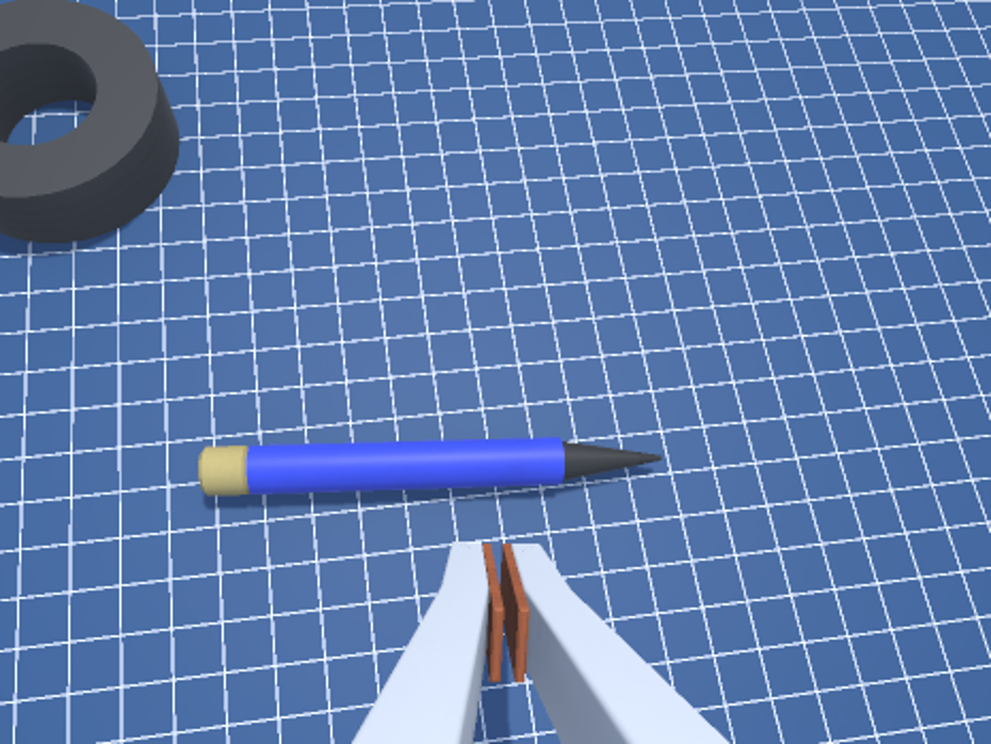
[INFO] the marker @ (405, 465) axial distance ahead of gripper: 3.0 centimeters
[INFO] the marker @ (405, 465) side relative to gripper (left/right): left
[INFO] fingertip-to-roll of tape @ (30, 75) distance: 18.3 centimeters
[INFO] side offset from the fingertips to the surface at (9, 634): left: 10.8 centimeters
[INFO] jaw tips to the surface at (759, 254) forward along the gripper's pointing direction: 7.8 centimeters
[INFO] gripper-frame in-plane fingertip move to the surface at (759, 254): right: 7.9 centimeters / up: 6.6 centimeters
[INFO] Vertical direction from the gripper's centerline to the marker @ (405, 465) in wrist view: up
